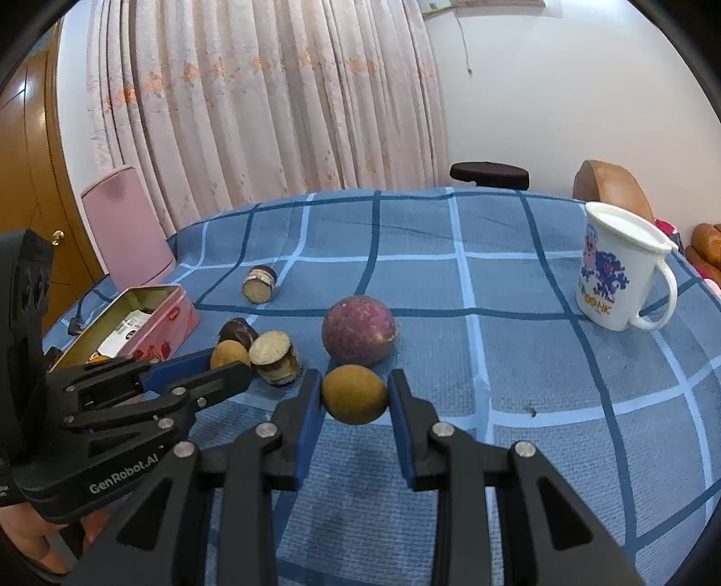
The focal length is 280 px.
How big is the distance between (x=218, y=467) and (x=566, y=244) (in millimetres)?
383

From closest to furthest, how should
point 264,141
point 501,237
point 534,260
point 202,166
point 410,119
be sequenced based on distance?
point 534,260
point 501,237
point 202,166
point 264,141
point 410,119

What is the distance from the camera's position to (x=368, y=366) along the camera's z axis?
0.621 ft

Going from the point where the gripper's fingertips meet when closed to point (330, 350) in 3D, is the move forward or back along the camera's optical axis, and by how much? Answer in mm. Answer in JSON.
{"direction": "forward", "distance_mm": 55}

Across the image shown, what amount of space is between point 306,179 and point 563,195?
2.079m

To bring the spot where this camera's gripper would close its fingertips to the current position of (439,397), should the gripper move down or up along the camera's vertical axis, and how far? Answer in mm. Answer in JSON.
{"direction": "down", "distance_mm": 20}

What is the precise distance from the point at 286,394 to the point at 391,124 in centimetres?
198.4

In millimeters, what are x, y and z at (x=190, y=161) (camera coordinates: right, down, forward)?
(-661, -607, 872)

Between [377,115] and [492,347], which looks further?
[377,115]

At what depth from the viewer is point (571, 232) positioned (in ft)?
0.857

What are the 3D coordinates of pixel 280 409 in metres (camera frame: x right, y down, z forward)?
(-0.024, 0.035, 0.089)

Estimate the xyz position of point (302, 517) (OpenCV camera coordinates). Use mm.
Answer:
(-26, 111, 115)

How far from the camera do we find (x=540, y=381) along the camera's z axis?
15.4 centimetres

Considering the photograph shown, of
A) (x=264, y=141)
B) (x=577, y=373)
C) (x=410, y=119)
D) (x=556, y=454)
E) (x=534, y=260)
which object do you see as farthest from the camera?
(x=410, y=119)

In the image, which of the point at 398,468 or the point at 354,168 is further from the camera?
the point at 354,168

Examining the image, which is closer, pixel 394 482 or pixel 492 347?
pixel 394 482

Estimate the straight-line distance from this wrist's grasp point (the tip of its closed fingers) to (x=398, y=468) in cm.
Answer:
5.6

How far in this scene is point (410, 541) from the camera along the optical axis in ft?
0.318

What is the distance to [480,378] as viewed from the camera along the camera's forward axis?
16.5cm

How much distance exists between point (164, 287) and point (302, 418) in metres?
0.283

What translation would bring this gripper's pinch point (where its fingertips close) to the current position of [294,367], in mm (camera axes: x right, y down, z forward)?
(-43, 5, 63)

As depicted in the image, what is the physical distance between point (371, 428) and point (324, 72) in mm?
1622

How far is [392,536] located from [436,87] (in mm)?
2604

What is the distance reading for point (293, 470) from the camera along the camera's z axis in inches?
2.52

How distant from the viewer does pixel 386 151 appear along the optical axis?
163.7 centimetres

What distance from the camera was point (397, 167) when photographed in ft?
5.790

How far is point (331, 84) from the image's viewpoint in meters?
1.120
